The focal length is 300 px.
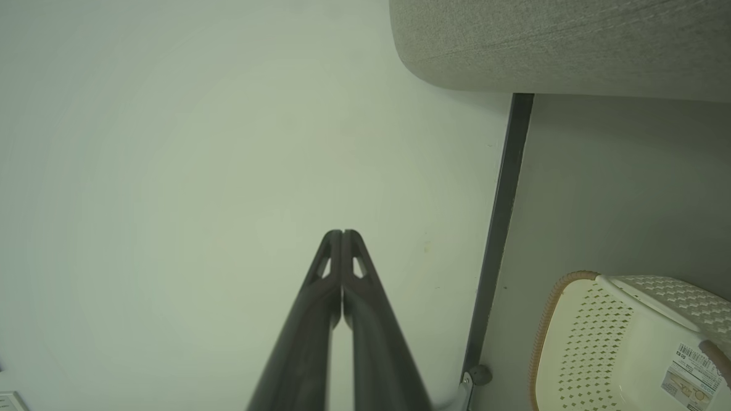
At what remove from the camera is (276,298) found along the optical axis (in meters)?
0.711

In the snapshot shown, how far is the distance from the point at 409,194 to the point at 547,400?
0.457 m

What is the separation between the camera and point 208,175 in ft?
1.895

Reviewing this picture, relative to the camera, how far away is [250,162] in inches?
23.09

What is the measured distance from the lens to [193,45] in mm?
496

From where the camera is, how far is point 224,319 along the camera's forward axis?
70.2 cm

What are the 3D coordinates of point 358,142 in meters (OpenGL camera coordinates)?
(-0.015, 0.126, -0.616)

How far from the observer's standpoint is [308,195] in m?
0.634

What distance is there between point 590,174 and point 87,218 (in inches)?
36.81

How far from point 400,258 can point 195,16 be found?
2.016 feet

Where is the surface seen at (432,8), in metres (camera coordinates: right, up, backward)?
(0.067, 0.196, -0.313)

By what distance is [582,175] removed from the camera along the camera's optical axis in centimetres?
54.3

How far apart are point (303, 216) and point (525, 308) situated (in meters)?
0.554

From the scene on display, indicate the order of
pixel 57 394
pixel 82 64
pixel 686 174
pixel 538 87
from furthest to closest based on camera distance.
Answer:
pixel 57 394 → pixel 82 64 → pixel 686 174 → pixel 538 87

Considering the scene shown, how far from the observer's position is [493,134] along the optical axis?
0.668 meters

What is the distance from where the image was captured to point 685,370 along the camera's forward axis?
383mm

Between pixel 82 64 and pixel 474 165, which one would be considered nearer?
pixel 82 64

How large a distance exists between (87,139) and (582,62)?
0.700 m

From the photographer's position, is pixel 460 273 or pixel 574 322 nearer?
pixel 574 322

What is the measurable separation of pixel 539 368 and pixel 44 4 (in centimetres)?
96.3

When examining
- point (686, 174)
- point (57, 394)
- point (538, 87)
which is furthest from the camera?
point (57, 394)

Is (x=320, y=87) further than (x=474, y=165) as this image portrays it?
No

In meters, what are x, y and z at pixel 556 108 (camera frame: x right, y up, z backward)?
(0.366, 0.185, -0.594)
